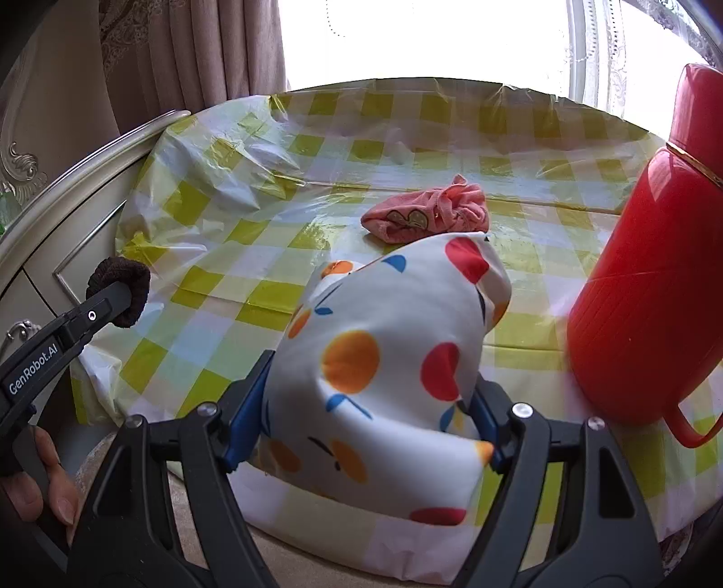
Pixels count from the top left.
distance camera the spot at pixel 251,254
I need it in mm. ~308 mm
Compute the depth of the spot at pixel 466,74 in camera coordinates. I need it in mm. ~451 mm
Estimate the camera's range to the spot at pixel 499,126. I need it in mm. ~401 mm
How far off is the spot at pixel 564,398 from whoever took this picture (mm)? ~144 mm
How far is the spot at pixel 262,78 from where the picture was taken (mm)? ~430 mm
